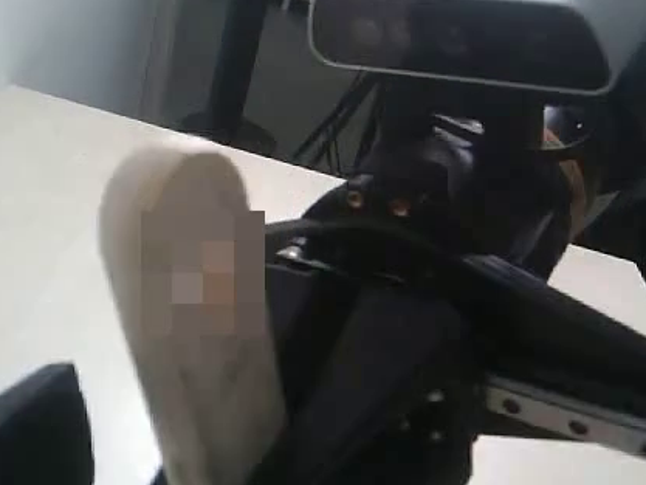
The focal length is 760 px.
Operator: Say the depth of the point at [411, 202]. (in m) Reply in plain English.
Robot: The depth is 0.177 m.
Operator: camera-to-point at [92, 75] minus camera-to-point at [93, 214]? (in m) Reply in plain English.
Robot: The point at [92, 75] is farther by 0.411 m.
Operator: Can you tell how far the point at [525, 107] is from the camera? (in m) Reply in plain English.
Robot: Maybe 0.187 m.
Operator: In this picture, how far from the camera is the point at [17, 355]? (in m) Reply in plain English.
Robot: Around 0.486 m.
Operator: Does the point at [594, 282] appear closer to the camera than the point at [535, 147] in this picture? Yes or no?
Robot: No
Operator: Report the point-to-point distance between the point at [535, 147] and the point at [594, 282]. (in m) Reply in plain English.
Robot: Just about 0.622 m.
